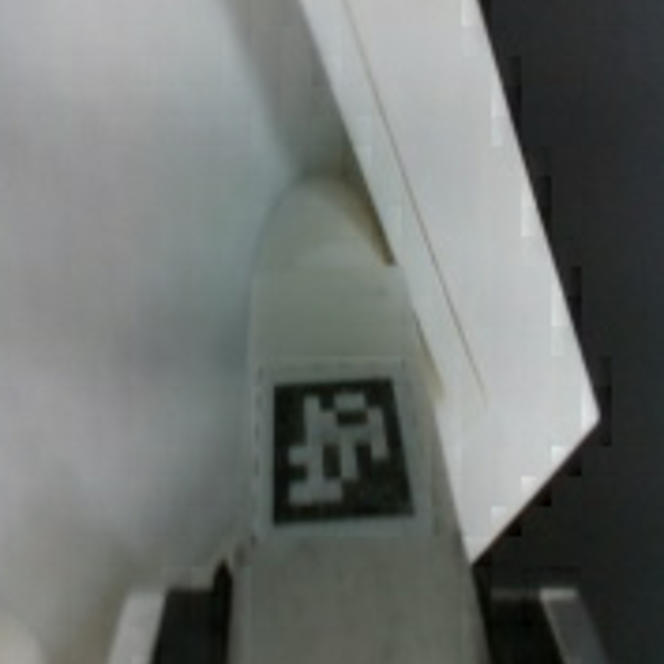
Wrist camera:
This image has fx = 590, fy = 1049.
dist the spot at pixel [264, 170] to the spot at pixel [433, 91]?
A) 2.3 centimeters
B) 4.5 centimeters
B) 4.5 centimeters

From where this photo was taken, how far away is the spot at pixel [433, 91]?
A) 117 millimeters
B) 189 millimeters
A) 117 millimeters

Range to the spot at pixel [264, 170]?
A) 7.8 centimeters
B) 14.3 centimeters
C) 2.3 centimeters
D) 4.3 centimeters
B) 14.3 centimeters

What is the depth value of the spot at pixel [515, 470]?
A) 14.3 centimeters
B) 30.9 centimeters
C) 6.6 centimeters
A) 14.3 centimeters

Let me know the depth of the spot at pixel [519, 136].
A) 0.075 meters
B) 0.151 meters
B) 0.151 meters

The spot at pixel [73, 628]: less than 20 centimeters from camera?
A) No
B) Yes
B) Yes

